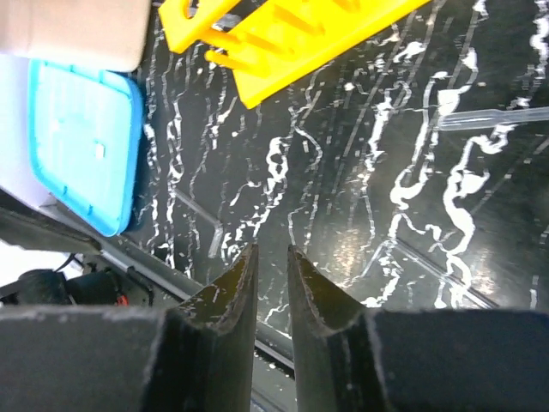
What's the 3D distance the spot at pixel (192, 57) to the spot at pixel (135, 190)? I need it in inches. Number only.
8.2
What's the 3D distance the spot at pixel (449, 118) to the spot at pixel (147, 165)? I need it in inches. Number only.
14.9
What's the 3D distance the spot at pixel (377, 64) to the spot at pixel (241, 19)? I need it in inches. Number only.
6.2
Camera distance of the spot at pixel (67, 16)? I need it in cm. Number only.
35.4
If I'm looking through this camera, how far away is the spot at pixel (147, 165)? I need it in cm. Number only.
46.5
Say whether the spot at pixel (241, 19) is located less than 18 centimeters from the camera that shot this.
no
